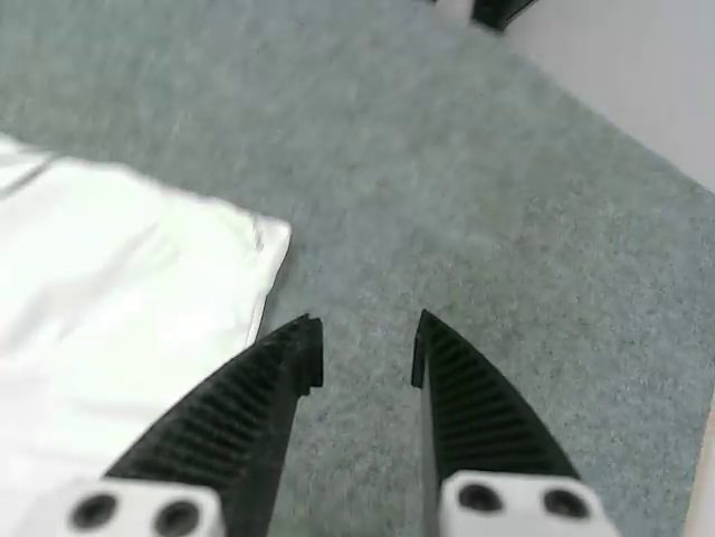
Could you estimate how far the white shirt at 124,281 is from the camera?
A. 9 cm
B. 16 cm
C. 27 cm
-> C
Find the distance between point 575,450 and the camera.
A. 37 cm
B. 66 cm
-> A
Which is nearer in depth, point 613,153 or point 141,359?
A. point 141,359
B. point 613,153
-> A
